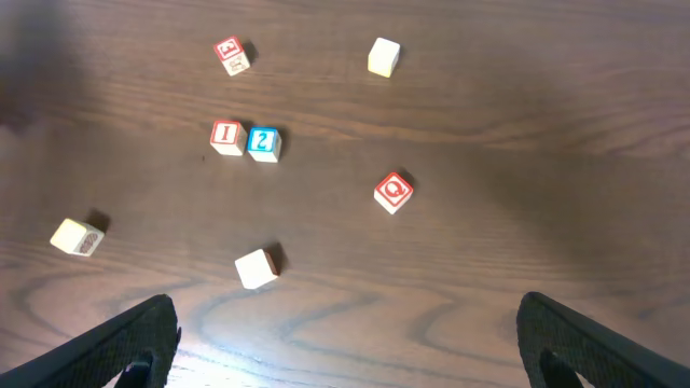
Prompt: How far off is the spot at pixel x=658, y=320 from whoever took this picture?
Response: About 34.9 cm

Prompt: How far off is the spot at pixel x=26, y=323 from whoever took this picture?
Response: About 38.4 cm

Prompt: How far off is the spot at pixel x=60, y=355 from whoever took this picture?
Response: About 6.2 cm

